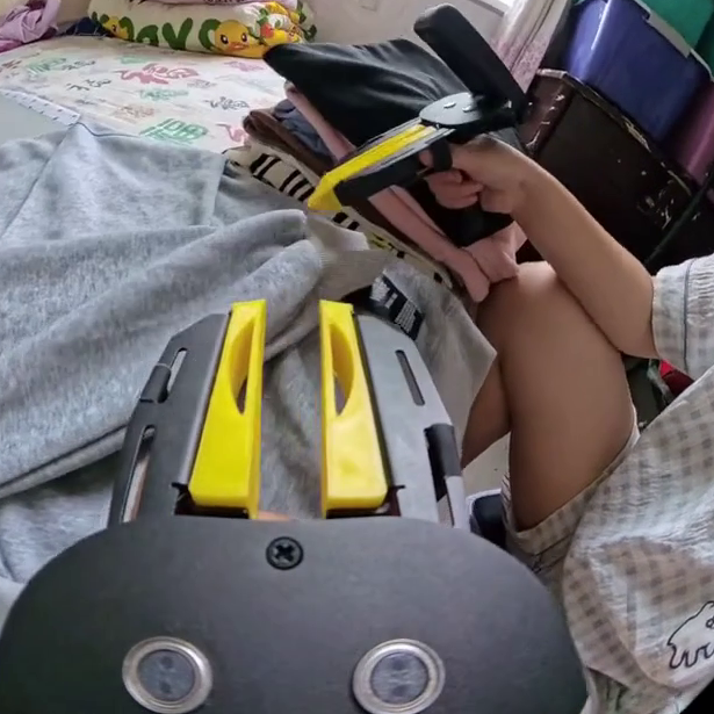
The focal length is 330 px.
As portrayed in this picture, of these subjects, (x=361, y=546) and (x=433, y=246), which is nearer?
(x=361, y=546)

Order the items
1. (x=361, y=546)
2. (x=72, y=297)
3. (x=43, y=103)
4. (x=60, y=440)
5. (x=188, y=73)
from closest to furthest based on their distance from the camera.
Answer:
(x=361, y=546)
(x=60, y=440)
(x=72, y=297)
(x=43, y=103)
(x=188, y=73)

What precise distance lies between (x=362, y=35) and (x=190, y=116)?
1.43 meters

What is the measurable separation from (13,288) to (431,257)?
0.48 m

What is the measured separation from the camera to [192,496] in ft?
0.21

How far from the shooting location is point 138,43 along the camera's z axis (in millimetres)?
722

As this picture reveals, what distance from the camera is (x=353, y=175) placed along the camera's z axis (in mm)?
220

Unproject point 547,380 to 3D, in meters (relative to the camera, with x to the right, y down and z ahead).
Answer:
(0.217, 0.033, 0.346)

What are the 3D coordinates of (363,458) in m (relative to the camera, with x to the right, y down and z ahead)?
(0.002, 0.024, 0.076)

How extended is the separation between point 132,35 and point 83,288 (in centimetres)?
156.2

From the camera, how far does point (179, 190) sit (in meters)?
0.31

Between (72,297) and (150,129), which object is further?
(150,129)

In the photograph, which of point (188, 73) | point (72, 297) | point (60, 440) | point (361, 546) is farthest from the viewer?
point (188, 73)

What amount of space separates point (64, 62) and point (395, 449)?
4.789 feet

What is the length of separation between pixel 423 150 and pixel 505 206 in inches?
4.88

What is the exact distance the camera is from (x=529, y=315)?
37.0 cm

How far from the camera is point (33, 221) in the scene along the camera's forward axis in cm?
20.6

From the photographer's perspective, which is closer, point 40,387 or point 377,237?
point 40,387

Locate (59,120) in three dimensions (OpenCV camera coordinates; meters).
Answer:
(-0.541, -0.423, 0.319)

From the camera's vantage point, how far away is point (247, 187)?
35.6 cm

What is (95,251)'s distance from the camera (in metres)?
0.21

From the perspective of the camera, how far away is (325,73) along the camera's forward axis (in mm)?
334

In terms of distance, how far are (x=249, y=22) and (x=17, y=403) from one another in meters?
1.41
